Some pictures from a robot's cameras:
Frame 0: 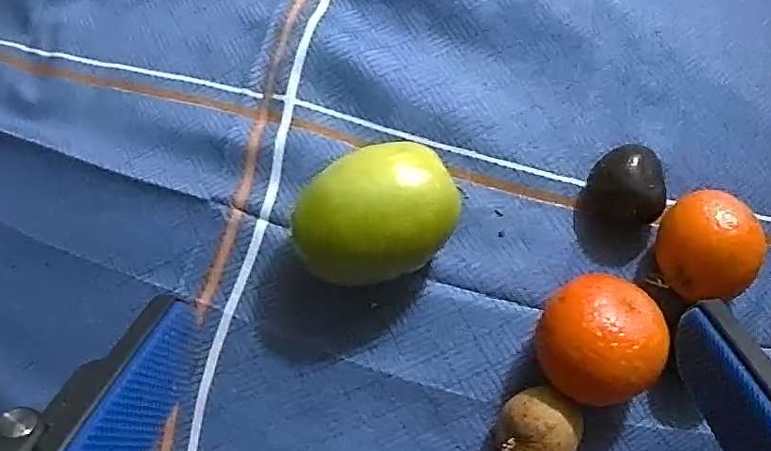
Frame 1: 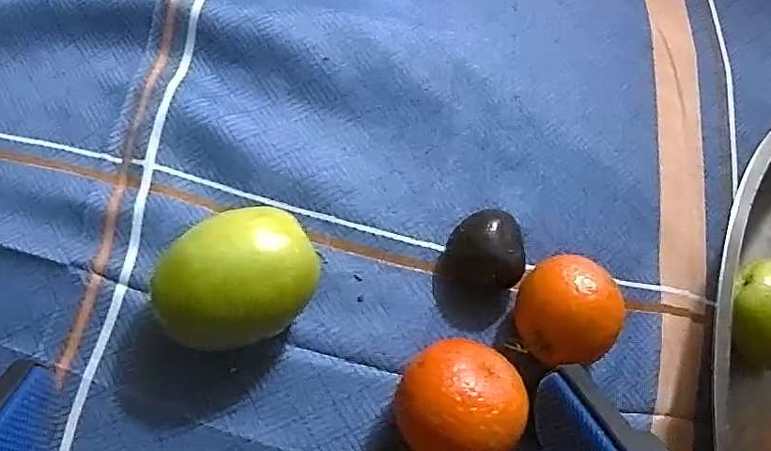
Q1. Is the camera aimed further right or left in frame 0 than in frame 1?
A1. left

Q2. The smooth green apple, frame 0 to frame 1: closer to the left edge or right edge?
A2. left edge

